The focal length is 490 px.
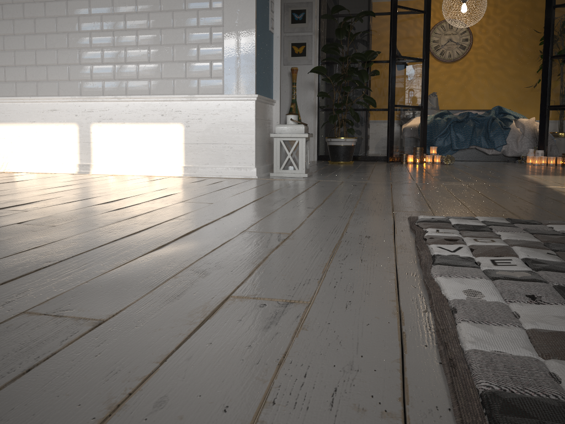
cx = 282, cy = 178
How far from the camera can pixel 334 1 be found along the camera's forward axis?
601cm

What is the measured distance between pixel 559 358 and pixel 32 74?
13.3ft

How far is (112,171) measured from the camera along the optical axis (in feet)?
12.3

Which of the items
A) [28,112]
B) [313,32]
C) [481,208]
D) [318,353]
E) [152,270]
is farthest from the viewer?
[313,32]

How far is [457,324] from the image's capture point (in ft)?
2.50

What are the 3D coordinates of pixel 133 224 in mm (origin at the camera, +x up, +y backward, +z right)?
(-157, -1652, -505)

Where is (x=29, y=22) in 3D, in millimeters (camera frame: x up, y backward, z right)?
(1201, -3767, -1952)

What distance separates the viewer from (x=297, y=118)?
12.2 ft

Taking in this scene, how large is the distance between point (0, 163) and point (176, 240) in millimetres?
3210

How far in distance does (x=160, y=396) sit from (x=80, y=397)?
93 millimetres

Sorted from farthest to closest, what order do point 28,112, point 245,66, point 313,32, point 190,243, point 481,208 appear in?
point 313,32
point 28,112
point 245,66
point 481,208
point 190,243

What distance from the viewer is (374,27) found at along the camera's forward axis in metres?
5.94

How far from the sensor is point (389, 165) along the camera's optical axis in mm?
5260

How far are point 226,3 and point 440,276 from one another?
2.92 metres

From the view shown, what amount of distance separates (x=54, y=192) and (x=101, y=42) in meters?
1.54

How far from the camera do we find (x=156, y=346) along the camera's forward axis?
2.31ft

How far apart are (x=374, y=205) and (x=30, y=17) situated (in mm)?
3169

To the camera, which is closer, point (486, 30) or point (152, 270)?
point (152, 270)

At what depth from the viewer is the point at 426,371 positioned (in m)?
0.64

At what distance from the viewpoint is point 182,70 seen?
3.54 m

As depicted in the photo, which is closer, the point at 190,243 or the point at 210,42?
the point at 190,243

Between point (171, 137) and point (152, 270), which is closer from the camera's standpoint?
point (152, 270)

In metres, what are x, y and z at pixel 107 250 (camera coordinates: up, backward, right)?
(-0.19, -1.29, -0.46)
